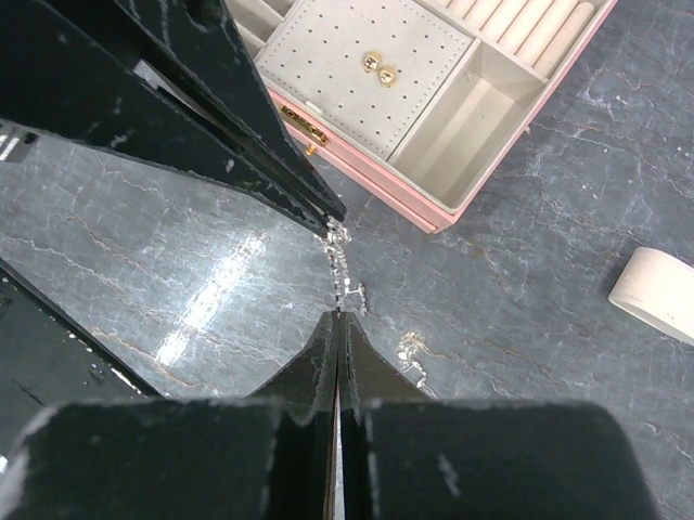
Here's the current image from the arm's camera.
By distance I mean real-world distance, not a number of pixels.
point-to-point distance the point at (129, 134)–the point at (242, 116): 2.6 centimeters
farther one between the point at (266, 289) and the point at (242, 116): the point at (266, 289)
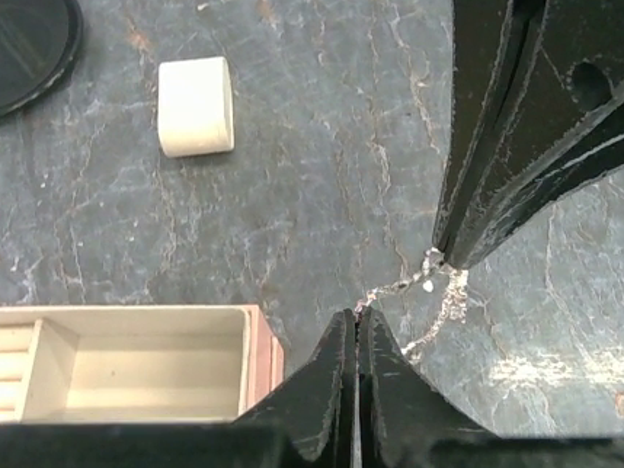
point-to-point distance the point at (182, 333)–the point at (246, 278): 7.7 centimeters
farther one between the point at (611, 420) and the point at (280, 417): the point at (611, 420)
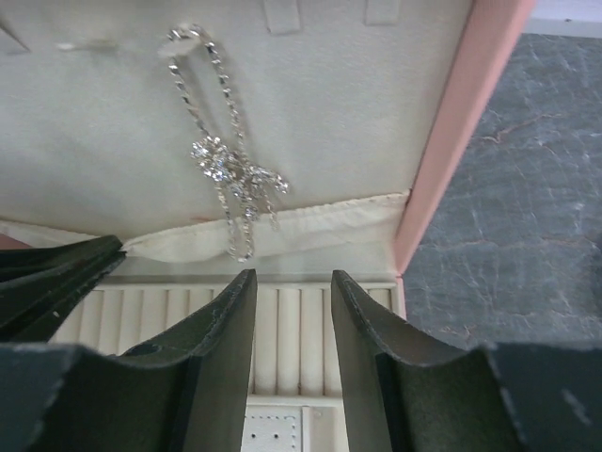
point-to-point distance the point at (513, 183)–the point at (402, 311): 17.3 centimeters
farther one between the point at (326, 153) and the point at (71, 45): the point at (326, 153)
